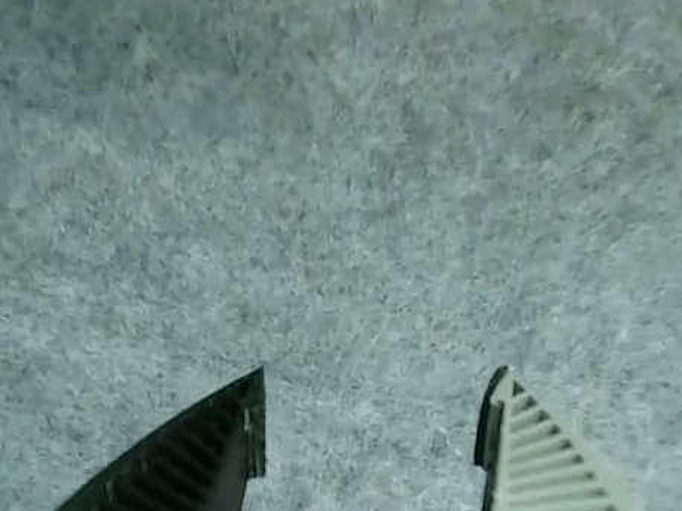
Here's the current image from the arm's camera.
How far does the camera sit from the surface at (106,397)? Give it in mm. Number only. 196
What is the depth value of the surface at (90,295)? Give it in mm. Number only. 192
Say the depth of the surface at (317,100). Give it in mm. Number only. 186
Camera-to-surface at (145,307) range? Give it in mm. Number only. 193
